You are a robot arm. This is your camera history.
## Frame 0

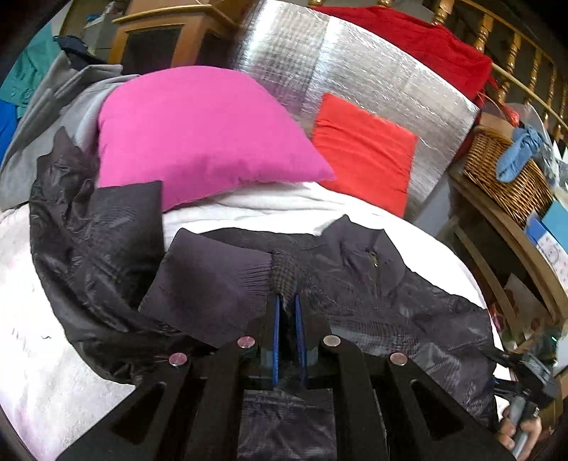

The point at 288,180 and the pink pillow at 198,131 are seventeen centimetres apart.
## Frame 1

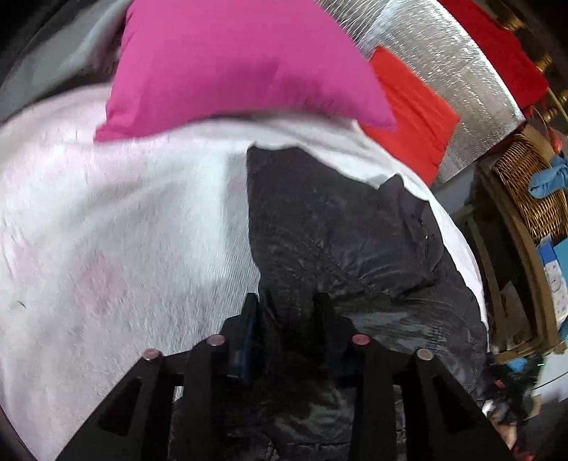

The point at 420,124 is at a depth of fifty-one centimetres.
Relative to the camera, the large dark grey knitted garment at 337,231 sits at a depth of seventeen centimetres.
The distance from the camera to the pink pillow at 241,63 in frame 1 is fifteen centimetres.
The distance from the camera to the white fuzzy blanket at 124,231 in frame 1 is thirteen centimetres.
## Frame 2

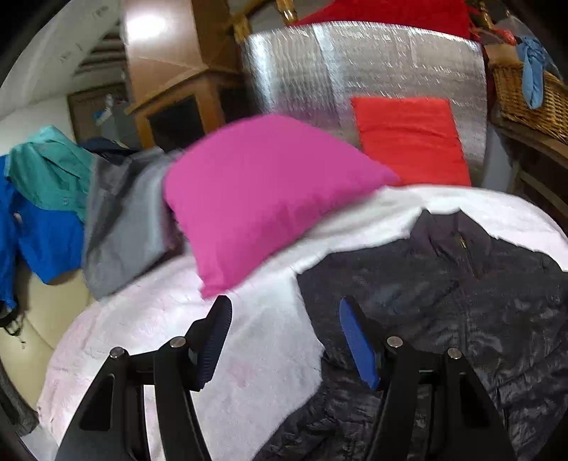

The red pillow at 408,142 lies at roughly fifty-six centimetres from the camera.
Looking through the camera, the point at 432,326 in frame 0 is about twenty-four centimetres away.
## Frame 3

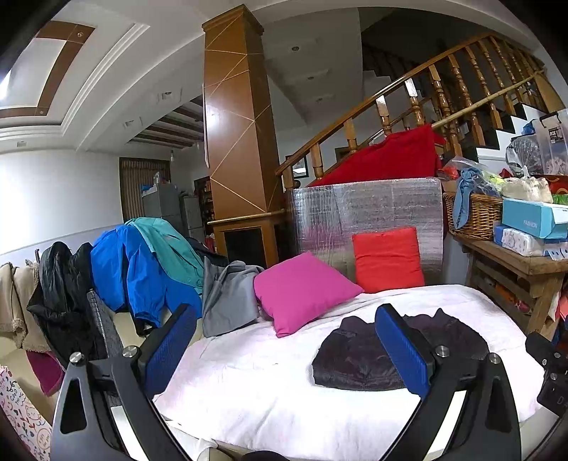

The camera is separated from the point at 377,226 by one hundred twenty-five centimetres.
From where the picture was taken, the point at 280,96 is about three hundred centimetres away.
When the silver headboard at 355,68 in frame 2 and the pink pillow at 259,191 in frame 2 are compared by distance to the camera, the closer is the pink pillow.
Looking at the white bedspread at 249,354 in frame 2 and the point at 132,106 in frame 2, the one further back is the point at 132,106 in frame 2.
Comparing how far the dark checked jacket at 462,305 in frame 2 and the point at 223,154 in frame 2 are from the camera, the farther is the point at 223,154 in frame 2.
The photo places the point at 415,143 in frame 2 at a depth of fifty-six centimetres.
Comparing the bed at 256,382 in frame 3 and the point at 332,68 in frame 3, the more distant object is the point at 332,68 in frame 3.
